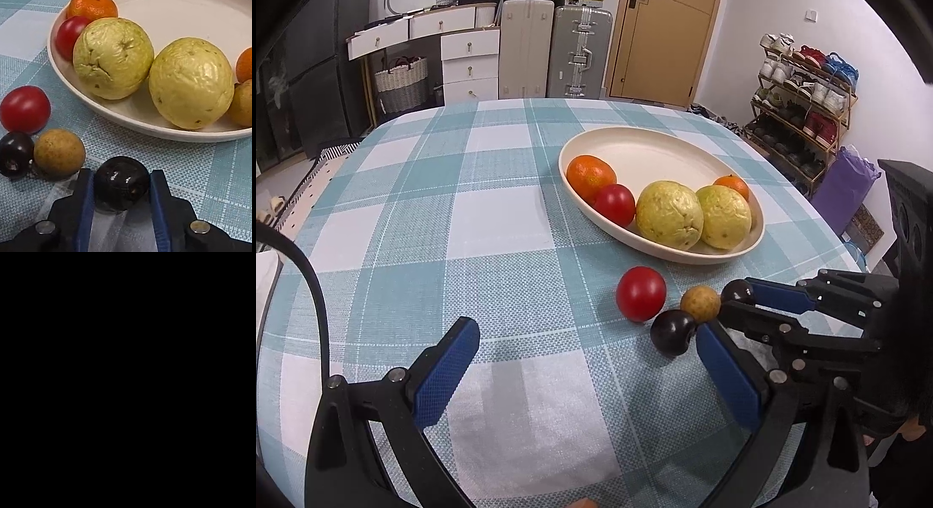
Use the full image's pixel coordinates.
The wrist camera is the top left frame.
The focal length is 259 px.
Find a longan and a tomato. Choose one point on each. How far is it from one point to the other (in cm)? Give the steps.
Longan: pixel (60, 152), depth ≈ 12.3 cm
Tomato: pixel (24, 109), depth ≈ 14.2 cm
Offset in the image plane ≈ 3.4 cm
Depth offset = 14.2 - 12.3 = 1.9 cm
Straight-line distance = sqrt(offset in the image plane^2 + depth offset^2) = sqrt(3.4^2 + 1.9^2) = 3.9 cm
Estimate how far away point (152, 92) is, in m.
0.141
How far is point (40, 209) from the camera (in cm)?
12.9
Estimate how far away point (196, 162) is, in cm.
14.6
